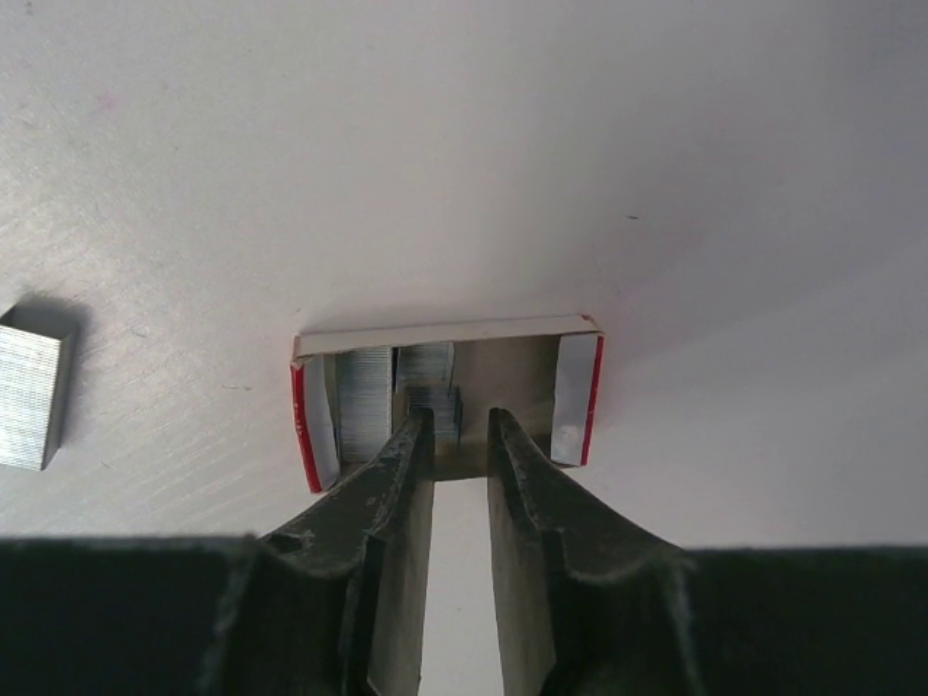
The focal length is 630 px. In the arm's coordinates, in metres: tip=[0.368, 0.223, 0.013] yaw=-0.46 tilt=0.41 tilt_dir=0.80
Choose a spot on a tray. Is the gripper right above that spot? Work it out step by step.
Tray: at (576, 398)
Where the gripper would land: (459, 419)
Offset right in the image ≈ 0.026 m
Offset up in the image ≈ 0.008 m
Image right, in the arm's axes = (cos(yaw), sin(yaw)) = (cos(-0.46), sin(-0.46)) = (0.896, -0.444)
Image up, in the arm's axes = (-sin(yaw), cos(yaw)) = (0.444, 0.896)
Move = offset right × image right + offset up × image up = 0.026 × (0.896, -0.444) + 0.008 × (0.444, 0.896) = (0.027, -0.004) m
New position = tip + move = (0.368, 0.223) + (0.027, -0.004) = (0.395, 0.219) m
Distance to move = √(0.027² + (-0.004)²) = 0.027 m
Lined up (within 0.02 m)? 0.027 ≥ 0.02, so no
